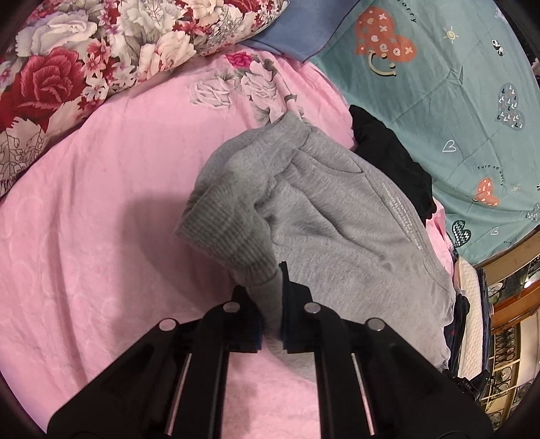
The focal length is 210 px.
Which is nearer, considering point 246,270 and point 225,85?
point 246,270

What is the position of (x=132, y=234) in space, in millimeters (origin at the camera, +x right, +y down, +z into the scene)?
(-96, 14, 121)

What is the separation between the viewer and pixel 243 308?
80 millimetres

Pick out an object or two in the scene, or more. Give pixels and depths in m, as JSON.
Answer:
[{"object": "pink bed cover", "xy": [101, 220], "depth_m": 0.110}]

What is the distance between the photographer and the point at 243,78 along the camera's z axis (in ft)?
0.827

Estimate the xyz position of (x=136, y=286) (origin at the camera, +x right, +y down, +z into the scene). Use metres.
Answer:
(-0.087, 0.047, 0.110)

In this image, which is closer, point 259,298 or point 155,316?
point 259,298

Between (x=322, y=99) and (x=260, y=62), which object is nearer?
(x=260, y=62)

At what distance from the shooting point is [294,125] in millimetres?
209

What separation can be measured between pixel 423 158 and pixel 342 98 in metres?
0.287

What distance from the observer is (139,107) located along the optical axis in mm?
155

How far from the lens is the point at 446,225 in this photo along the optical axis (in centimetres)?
54.8

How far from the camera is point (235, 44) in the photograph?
0.293m

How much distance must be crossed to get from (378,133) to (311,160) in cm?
21.0

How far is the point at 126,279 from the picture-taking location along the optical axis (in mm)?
107

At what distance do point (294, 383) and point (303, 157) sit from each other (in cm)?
21.8

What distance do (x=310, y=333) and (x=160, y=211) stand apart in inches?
5.06

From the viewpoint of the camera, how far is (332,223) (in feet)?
0.694
